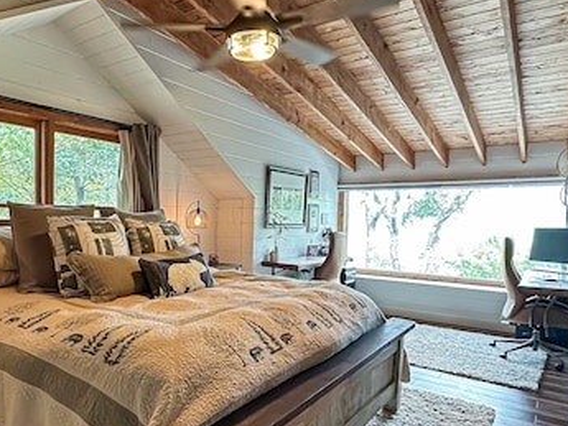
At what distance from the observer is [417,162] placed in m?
6.15

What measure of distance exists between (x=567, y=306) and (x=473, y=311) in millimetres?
1344

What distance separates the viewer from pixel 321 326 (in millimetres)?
2206

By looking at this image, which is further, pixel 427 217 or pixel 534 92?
pixel 427 217

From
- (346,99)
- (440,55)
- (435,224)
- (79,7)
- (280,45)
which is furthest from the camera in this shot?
(435,224)

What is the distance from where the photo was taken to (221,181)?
15.8 feet

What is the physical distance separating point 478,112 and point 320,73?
5.89ft

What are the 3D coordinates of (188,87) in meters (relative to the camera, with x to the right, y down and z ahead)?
(-0.89, -1.13, 3.89)

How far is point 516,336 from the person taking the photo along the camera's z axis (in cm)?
532

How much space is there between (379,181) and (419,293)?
1.60 m

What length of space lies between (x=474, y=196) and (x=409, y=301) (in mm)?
1662

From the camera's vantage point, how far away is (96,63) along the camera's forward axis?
141 inches

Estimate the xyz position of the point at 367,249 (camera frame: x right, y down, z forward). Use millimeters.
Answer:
(1190, 580, 6988)

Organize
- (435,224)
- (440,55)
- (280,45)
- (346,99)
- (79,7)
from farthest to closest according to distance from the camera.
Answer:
(435,224)
(346,99)
(440,55)
(79,7)
(280,45)

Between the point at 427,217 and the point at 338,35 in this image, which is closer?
the point at 338,35

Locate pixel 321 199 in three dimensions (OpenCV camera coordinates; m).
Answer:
(0.46, -0.16, 6.36)

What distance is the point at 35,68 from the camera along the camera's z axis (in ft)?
10.3

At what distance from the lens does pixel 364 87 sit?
4.66 meters

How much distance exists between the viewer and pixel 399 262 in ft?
22.4

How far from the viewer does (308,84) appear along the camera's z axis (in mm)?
4397

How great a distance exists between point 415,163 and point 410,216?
3.15 ft

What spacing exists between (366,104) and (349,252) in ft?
9.28

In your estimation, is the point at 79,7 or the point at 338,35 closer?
the point at 79,7
